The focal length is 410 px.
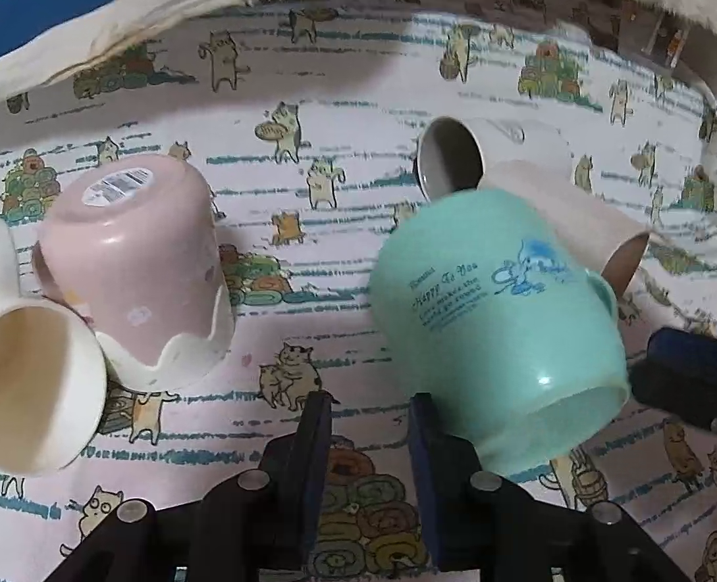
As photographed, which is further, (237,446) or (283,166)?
(283,166)

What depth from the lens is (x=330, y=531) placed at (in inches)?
5.37

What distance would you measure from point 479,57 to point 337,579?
1.234ft

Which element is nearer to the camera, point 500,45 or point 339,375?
point 339,375

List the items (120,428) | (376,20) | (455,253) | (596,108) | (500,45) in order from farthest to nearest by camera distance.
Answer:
(596,108)
(500,45)
(376,20)
(120,428)
(455,253)

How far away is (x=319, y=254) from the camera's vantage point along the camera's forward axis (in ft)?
0.870

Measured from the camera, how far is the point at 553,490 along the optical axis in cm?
14.8

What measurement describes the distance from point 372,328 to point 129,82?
10.85 inches

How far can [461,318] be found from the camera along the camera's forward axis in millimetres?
120

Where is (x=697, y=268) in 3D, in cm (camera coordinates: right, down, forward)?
(33.2, -2.4, 29.4)

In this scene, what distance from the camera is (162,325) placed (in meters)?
0.157

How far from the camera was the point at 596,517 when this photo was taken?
0.060 meters

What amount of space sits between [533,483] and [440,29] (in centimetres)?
33.1

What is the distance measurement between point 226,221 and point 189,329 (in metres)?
0.141

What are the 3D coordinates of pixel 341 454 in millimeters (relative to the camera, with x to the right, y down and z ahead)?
(-7, 70, 162)

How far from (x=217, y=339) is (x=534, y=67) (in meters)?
0.347

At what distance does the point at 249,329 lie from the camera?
21.4cm

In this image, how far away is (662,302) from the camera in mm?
245

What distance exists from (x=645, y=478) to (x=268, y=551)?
0.184 meters

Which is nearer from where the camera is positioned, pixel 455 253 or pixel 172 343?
pixel 455 253

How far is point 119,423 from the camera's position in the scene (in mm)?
163

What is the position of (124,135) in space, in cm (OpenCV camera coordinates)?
(-19.6, -13.1, 28.0)

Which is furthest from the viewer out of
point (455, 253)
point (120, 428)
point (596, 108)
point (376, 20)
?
point (596, 108)
